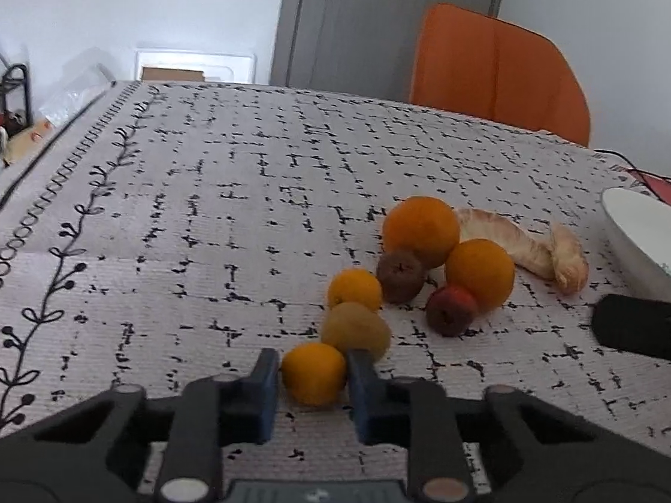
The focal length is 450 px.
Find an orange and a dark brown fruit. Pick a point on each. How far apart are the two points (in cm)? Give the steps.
Orange: pixel (478, 266), depth ≈ 20.9 cm
Dark brown fruit: pixel (402, 274), depth ≈ 21.3 cm
Gap in the image plane ≈ 3.8 cm
Depth gap = 21.3 - 20.9 = 0.4 cm
Total distance = √(gap in the image plane² + depth gap²) = √(3.8² + 0.4²) = 3.8 cm
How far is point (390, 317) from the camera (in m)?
0.211
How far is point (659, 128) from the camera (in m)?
0.876
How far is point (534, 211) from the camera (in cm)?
34.5
